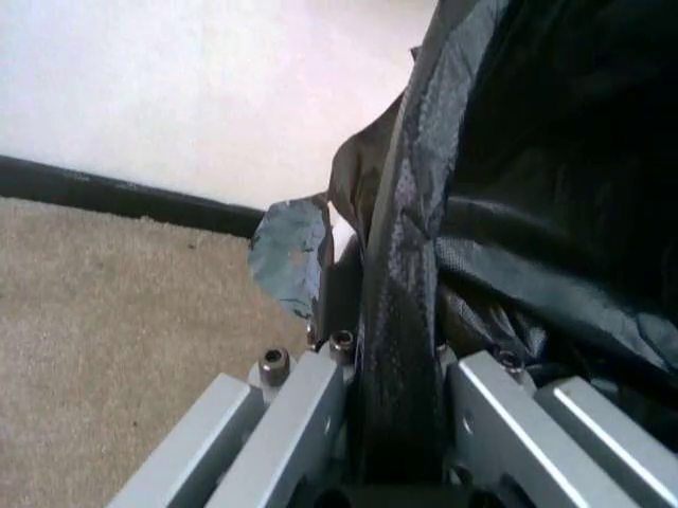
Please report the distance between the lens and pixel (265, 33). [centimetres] About 39.0 cm.
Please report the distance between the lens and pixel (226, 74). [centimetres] About 41.3 cm.
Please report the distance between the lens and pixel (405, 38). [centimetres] About 40.7 cm.
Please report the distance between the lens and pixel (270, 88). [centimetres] About 43.0 cm.
